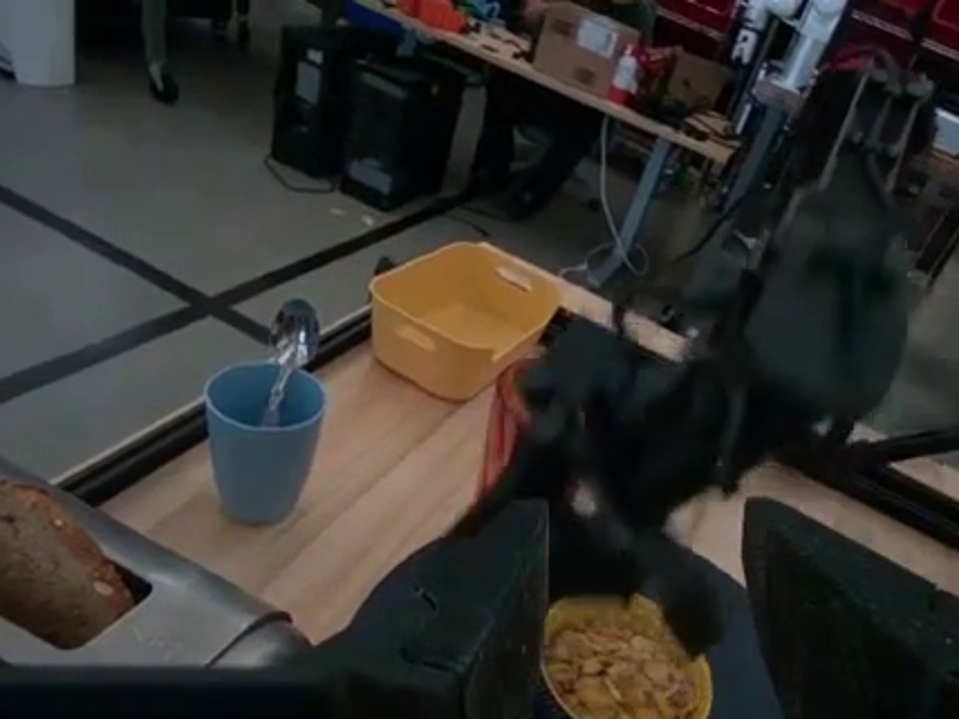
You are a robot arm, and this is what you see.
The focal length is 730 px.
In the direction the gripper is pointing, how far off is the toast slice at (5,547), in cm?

Approx. 13.3 cm.

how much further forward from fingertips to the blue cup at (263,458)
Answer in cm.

Approx. 35.0 cm.

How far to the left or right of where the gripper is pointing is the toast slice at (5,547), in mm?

225 mm left.

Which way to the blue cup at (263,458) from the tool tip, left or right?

Left.

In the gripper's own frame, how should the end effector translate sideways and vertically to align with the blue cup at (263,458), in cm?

23.2 cm left, then 14.2 cm down.

